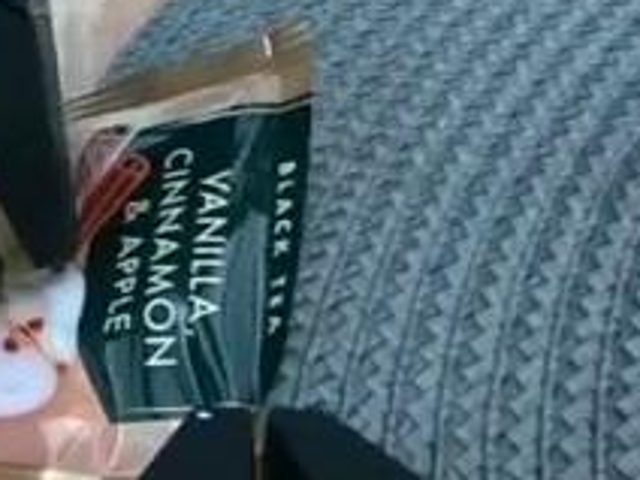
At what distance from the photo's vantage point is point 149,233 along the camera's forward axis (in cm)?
12.3

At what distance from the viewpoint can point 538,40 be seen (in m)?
0.137

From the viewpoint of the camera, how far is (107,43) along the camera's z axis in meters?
0.145

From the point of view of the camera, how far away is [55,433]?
0.353 ft

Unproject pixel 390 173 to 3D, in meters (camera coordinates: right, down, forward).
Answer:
(0.008, -0.008, 0.126)

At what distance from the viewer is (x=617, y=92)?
0.130 meters

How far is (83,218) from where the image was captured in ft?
0.414

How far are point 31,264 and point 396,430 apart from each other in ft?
0.167

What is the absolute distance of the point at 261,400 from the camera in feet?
0.355

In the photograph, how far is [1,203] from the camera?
12.0 cm

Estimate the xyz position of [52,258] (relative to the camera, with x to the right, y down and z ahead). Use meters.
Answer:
(-0.034, 0.002, 0.122)

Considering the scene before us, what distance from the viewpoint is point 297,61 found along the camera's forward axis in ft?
0.453

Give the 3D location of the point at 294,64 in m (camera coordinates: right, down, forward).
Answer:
(-0.004, -0.024, 0.138)

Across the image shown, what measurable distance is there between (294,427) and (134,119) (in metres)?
0.056
